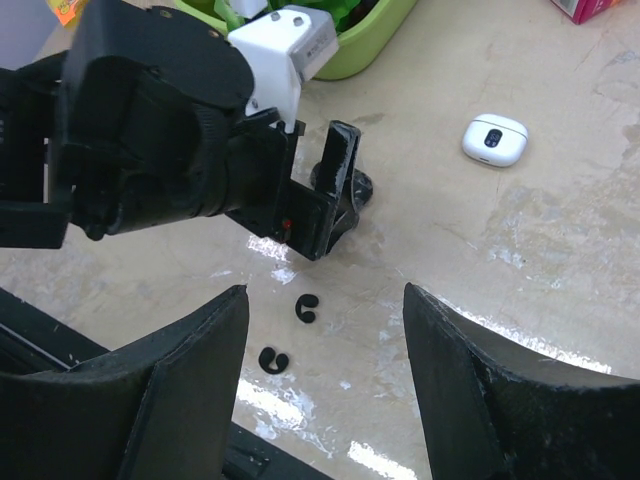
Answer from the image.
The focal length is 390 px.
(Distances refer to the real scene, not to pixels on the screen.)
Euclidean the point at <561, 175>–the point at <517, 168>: 1.5 inches.
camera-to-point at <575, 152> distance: 13.9 inches.
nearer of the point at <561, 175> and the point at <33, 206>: The point at <33, 206>.
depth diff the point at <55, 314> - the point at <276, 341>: 2.9 inches.
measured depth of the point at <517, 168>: 14.3 inches.
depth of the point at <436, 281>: 13.7 inches.
